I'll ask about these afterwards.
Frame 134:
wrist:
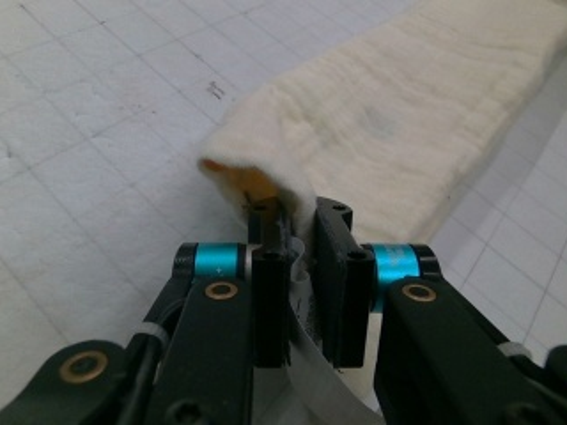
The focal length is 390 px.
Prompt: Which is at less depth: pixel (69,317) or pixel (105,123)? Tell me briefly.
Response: Pixel (69,317) is the nearer one.

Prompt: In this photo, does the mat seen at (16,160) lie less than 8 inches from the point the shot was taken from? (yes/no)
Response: yes

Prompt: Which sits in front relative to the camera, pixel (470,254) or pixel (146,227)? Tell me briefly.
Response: Pixel (146,227) is nearer the lens.

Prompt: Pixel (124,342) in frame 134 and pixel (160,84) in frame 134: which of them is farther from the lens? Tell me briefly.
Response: I'd go with pixel (160,84) in frame 134.

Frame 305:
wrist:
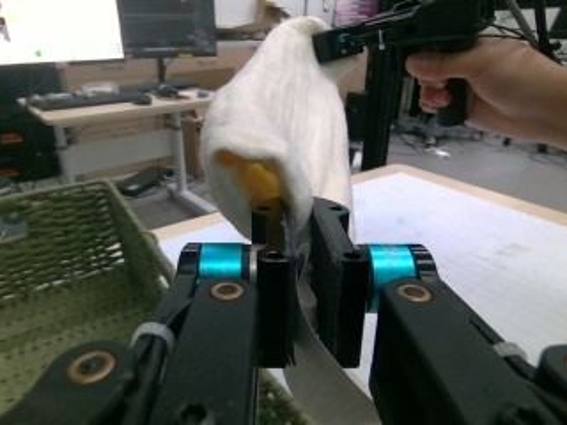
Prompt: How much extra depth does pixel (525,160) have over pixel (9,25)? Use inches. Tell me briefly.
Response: Looks like 70.7 inches.

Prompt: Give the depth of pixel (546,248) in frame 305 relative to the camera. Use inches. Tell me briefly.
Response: I'd estimate 21.3 inches.

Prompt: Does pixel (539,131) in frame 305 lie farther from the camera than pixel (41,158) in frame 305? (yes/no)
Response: no

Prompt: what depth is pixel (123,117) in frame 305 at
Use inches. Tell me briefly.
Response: That's 57.6 inches.

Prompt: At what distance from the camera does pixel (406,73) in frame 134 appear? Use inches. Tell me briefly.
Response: Estimated at 6.3 inches.

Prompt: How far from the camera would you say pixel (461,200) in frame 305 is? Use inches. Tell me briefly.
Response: Maybe 27.0 inches.

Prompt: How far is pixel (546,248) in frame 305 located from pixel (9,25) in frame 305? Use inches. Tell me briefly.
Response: Best guess: 71.2 inches.

